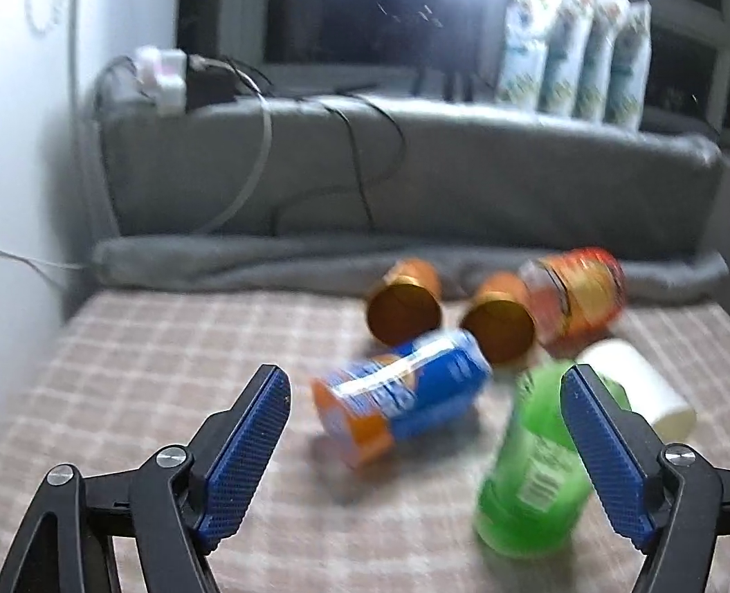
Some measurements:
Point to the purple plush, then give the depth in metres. I'd need a view that shows the purple plush, and this one doesn't.
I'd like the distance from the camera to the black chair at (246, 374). I don't see a black chair.
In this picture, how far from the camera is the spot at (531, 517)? ~0.193 metres
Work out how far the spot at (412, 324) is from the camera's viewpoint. ~0.395 metres
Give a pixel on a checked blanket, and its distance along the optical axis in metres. (122, 385), 0.337 metres
